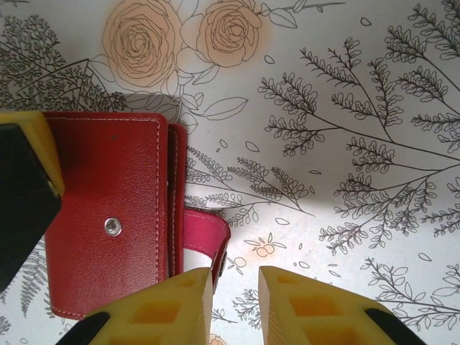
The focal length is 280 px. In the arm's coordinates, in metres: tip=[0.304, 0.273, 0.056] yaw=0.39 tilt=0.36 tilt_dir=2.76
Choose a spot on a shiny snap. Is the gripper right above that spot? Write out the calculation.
Shiny snap: at (112, 226)
Going straight down, the gripper lands at: (257, 231)
Offset right in the image ≈ -0.064 m
Offset up in the image ≈ 0.005 m
Image right, in the arm's axes = (cos(yaw), sin(yaw)) = (cos(0.39), sin(0.39)) = (0.925, 0.380)
Image up, in the arm's axes = (-sin(yaw), cos(yaw)) = (-0.380, 0.925)
Move = offset right × image right + offset up × image up = -0.064 × (0.925, 0.380) + 0.005 × (-0.380, 0.925) = (-0.061, -0.020) m
Goal = tip + move = (0.304, 0.273) + (-0.061, -0.020) = (0.243, 0.253) m
Distance to move = √((-0.061)² + (-0.020)²) = 0.064 m
Lined up (within 0.02 m)? 0.064 ≥ 0.02, so no
